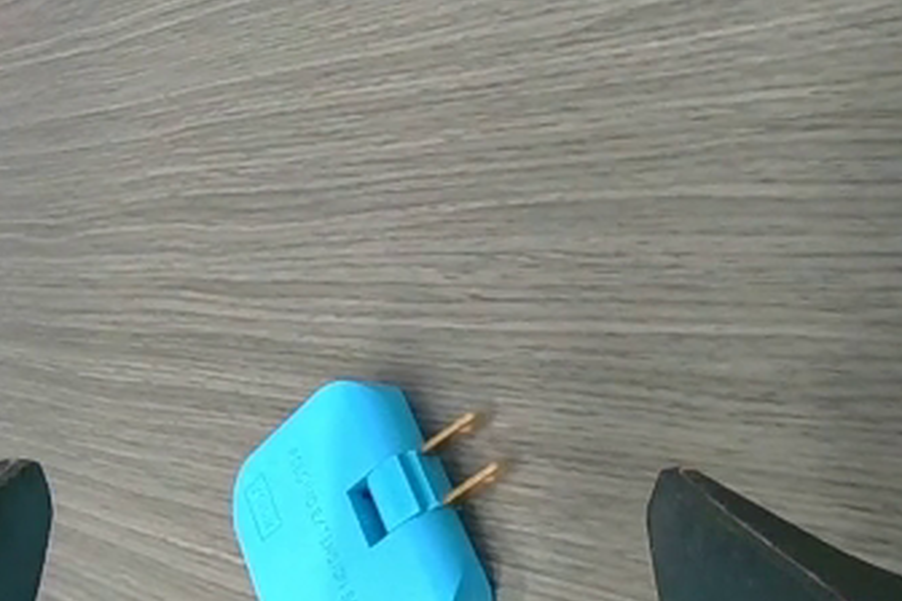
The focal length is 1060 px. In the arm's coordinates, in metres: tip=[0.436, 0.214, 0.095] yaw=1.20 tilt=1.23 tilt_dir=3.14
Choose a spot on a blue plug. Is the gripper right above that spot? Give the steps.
Blue plug: at (361, 556)
Spot straight below the gripper: (631, 519)
Error right in the picture ≈ -0.058 m
Error up in the picture ≈ -0.006 m
Picture right, in the arm's axes = (cos(yaw), sin(yaw)) = (cos(1.20), sin(1.20)) = (0.362, 0.932)
Picture up, in the arm's axes = (-sin(yaw), cos(yaw)) = (-0.932, 0.362)
Move = error right × picture right + error up × picture up = -0.058 × (0.362, 0.932) + (-0.006) × (-0.932, 0.362) = (-0.015, -0.056) m
Goal = tip + move = (0.436, 0.214) + (-0.015, -0.056) = (0.421, 0.158) m
Distance to move = √((-0.015)² + (-0.056)²) = 0.058 m
Lined up (within 0.02 m)? 0.058 ≥ 0.02, so no
